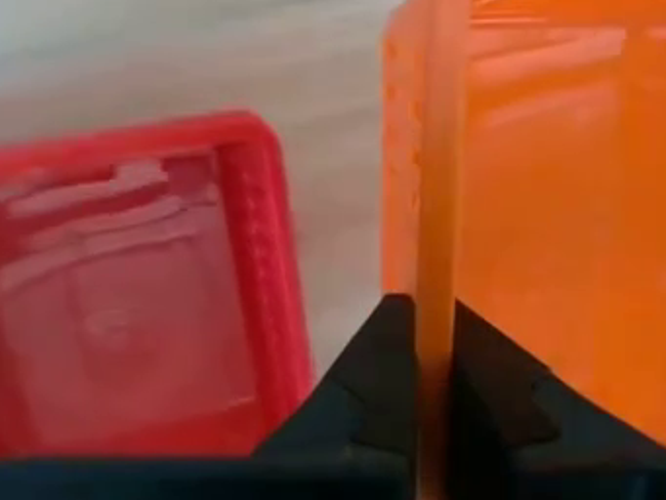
Depth-wise, of point (450, 213) and point (178, 41), the nearer is point (450, 213).
Point (602, 317) and point (315, 141) are 12.4 cm apart.
Point (602, 317) is at a depth of 19.8 cm.
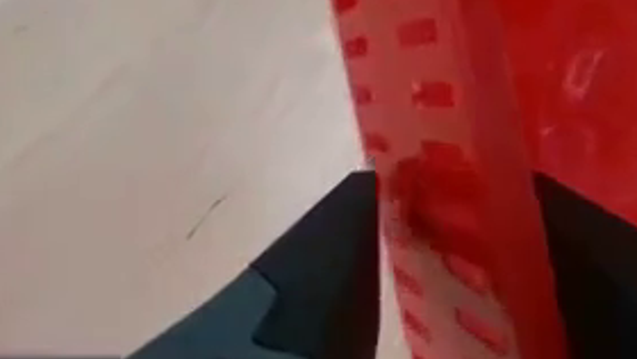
Depth-wise, of point (262, 266) and point (237, 201), the nearer is point (262, 266).
Point (635, 232) and point (51, 269) are 23.8 cm apart.
Point (51, 269) is at a depth of 27.8 cm.
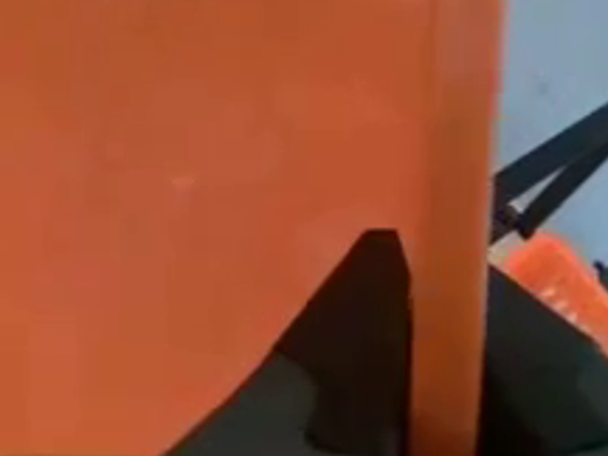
Depth-wise, of point (251, 83) and point (474, 353), the nearer is point (474, 353).
Point (288, 66) and point (116, 344) are 7.1 cm apart.
Point (288, 66) is at a depth of 17.4 cm.
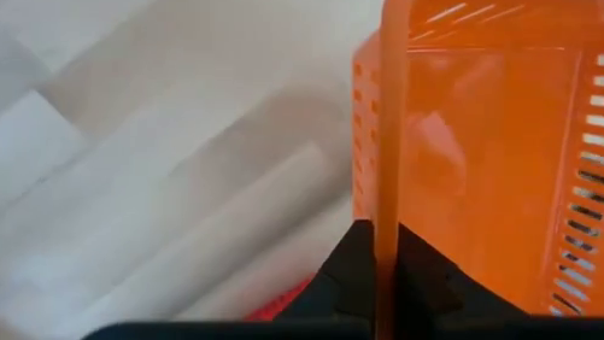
Depth-wise, of point (279, 124) and point (550, 247), the nearer is point (550, 247).
Point (550, 247) and point (537, 65) are 10.0 cm apart.
Point (532, 240) is at a depth of 20.1 cm.
